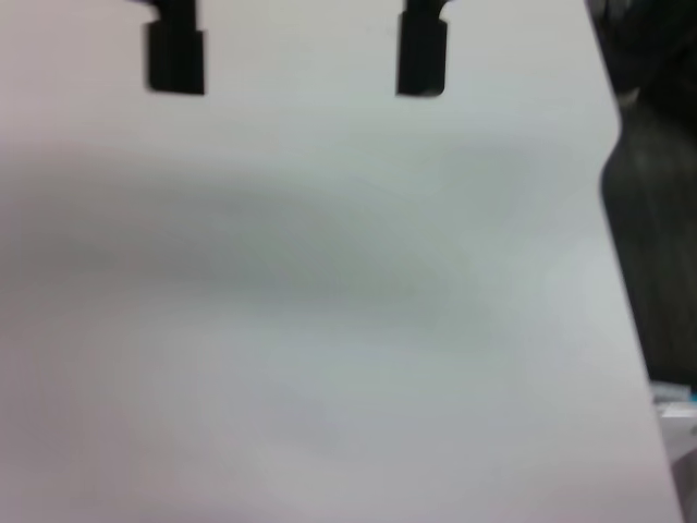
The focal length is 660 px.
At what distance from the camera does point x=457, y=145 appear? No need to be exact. 14 inches
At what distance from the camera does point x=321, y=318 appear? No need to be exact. 12 inches
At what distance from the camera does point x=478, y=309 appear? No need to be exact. 12 inches
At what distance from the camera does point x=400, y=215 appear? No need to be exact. 13 inches
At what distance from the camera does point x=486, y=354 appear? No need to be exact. 12 inches
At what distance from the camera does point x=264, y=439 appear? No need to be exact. 11 inches
